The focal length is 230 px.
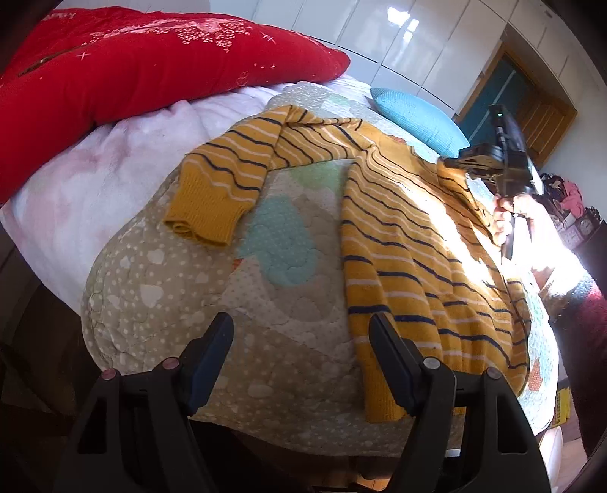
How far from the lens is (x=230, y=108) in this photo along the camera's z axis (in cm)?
32.5

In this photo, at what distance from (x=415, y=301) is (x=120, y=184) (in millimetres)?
277

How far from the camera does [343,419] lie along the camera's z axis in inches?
5.64

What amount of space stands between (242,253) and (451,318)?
202 mm

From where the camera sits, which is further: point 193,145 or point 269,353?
point 193,145

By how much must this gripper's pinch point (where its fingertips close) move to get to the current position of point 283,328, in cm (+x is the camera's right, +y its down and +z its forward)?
(-1.1, 1.3, 1.3)

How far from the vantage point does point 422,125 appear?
1.874ft

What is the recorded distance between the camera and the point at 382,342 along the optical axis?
0.09m

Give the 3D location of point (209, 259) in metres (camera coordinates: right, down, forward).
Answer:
(-0.062, 0.003, 0.149)

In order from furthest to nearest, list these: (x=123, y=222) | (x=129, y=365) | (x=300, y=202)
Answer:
(x=300, y=202), (x=123, y=222), (x=129, y=365)

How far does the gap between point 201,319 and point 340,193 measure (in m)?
0.20

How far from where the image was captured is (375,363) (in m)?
0.14

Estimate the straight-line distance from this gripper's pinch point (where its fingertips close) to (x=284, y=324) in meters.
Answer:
0.02

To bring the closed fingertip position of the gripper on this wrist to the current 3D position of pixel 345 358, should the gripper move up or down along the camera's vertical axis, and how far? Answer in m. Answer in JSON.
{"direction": "down", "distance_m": 0.037}

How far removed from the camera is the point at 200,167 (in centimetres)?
15.8

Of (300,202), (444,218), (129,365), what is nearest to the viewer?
(129,365)

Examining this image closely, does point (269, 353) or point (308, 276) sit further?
point (308, 276)

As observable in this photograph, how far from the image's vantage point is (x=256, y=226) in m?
0.18

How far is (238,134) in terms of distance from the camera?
0.747 feet

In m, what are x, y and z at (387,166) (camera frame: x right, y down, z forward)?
(0.149, -0.152, 0.363)

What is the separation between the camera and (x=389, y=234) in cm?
23.1

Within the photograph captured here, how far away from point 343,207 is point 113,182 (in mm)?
229

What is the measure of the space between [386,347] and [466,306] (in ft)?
0.57

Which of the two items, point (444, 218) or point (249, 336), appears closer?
point (249, 336)

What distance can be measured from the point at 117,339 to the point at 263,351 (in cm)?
10.8

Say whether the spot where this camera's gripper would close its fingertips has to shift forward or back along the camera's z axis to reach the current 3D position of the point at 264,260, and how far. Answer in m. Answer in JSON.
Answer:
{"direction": "forward", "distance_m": 0.033}

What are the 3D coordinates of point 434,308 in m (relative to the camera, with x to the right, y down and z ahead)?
(0.124, 0.050, 0.187)
